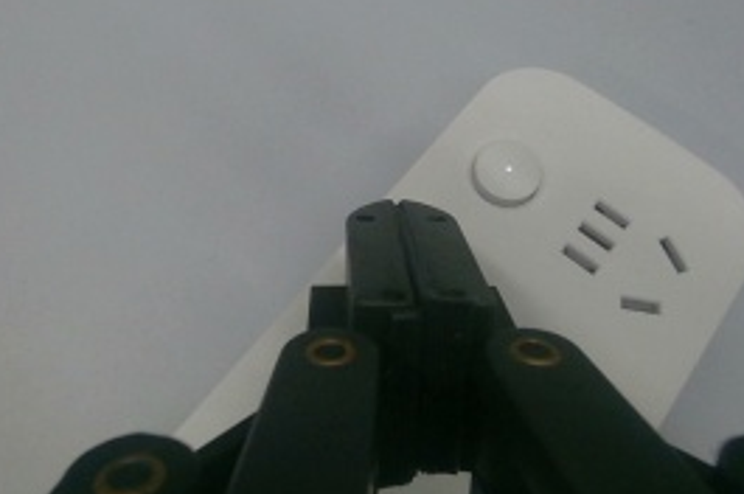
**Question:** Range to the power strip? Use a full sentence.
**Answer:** The z-distance from the camera to the power strip is 4.9 inches.

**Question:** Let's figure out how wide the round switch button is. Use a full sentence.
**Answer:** To fit around the round switch button, the fingers should spread 0.6 inches.

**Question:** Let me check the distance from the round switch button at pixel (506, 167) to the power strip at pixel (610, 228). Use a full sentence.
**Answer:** The direct distance between the round switch button at pixel (506, 167) and the power strip at pixel (610, 228) works out to 1.0 inches.

